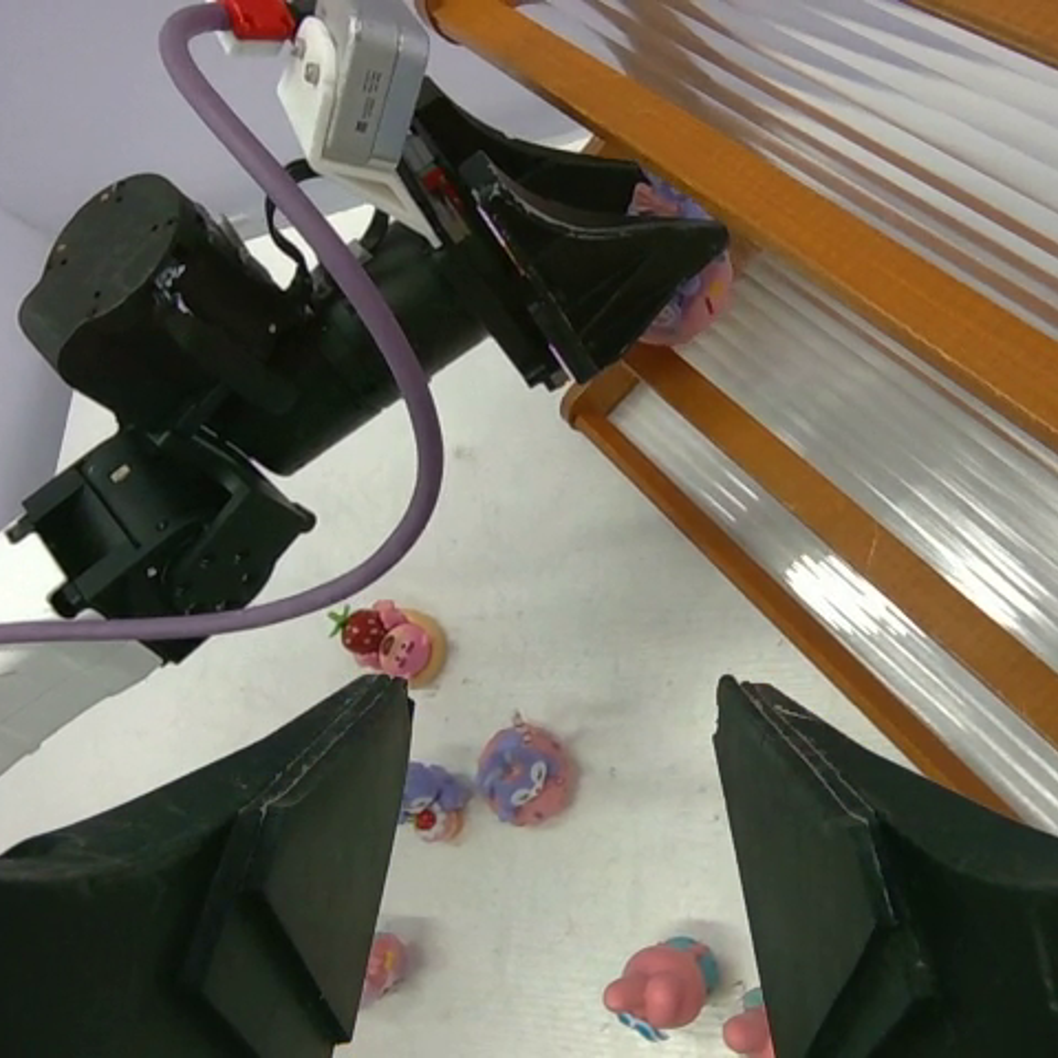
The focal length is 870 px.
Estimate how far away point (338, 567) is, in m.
0.664
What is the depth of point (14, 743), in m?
0.326
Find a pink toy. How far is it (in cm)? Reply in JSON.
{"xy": [664, 986], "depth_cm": 42.0}
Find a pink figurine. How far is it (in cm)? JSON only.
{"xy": [527, 776], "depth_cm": 50.1}
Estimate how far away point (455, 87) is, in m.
0.675
